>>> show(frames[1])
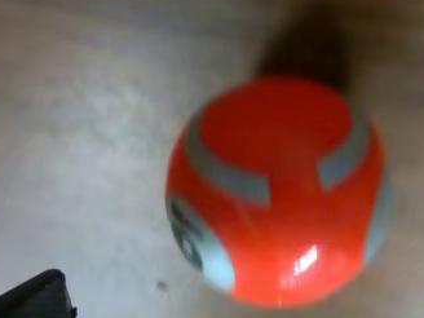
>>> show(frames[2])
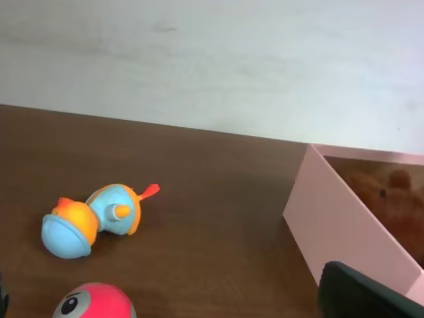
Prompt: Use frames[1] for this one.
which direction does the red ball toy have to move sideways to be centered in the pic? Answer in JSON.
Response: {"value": "left"}

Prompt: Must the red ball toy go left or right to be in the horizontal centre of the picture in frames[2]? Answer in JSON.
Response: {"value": "right"}

